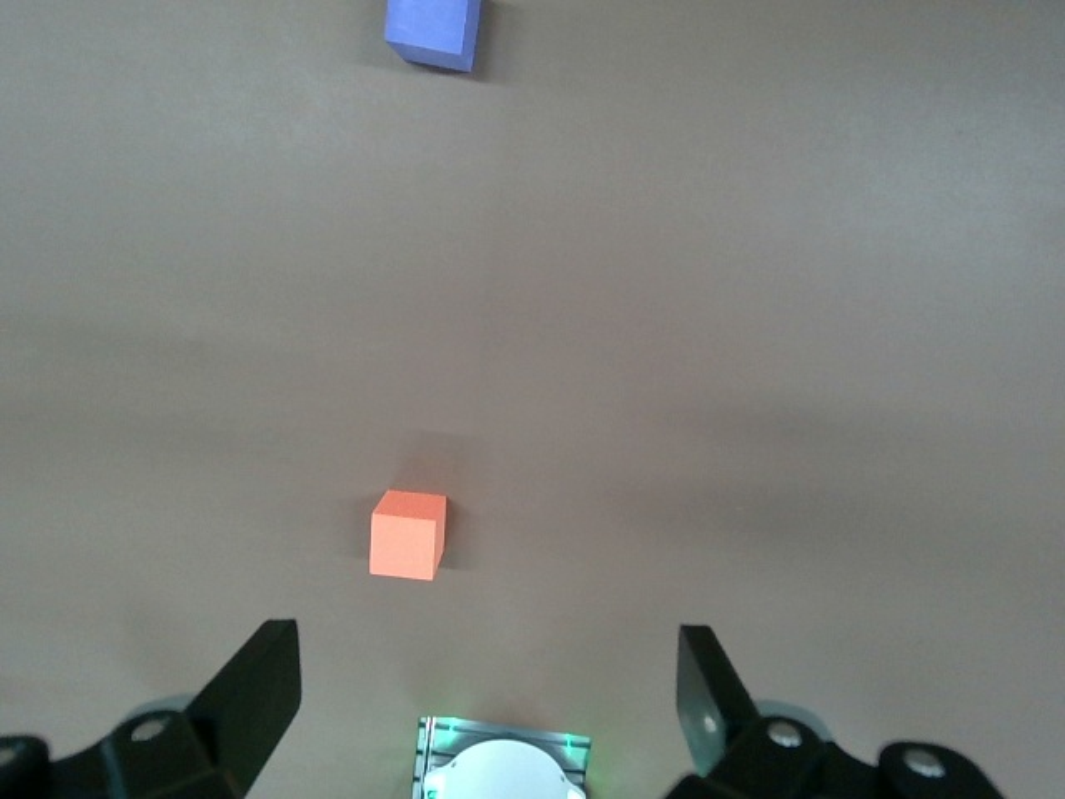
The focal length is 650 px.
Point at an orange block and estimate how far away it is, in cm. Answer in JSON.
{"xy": [408, 520], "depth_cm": 59.1}
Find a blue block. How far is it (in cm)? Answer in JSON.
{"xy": [430, 32], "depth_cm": 47.8}
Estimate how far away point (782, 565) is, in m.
0.657
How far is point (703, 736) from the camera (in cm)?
12.6
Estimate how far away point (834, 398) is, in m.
0.610
